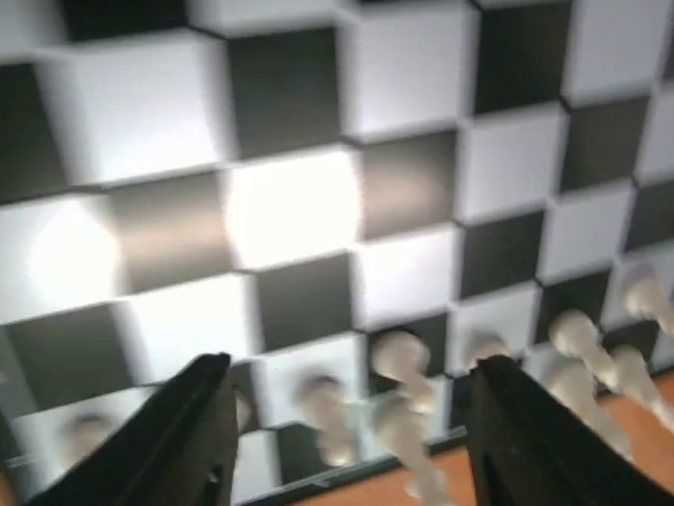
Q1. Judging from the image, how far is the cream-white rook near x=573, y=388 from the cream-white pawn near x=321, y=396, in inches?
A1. My estimate is 3.9 in.

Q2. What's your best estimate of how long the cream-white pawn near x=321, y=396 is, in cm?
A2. Roughly 2.5 cm at its longest.

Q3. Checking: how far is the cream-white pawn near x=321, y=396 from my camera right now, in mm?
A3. Roughly 187 mm from the viewpoint.

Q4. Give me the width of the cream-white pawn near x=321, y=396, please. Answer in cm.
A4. roughly 1.1 cm

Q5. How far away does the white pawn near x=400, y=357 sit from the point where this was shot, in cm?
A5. Close to 19.1 cm.

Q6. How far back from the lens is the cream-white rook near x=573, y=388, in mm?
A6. Approximately 222 mm.

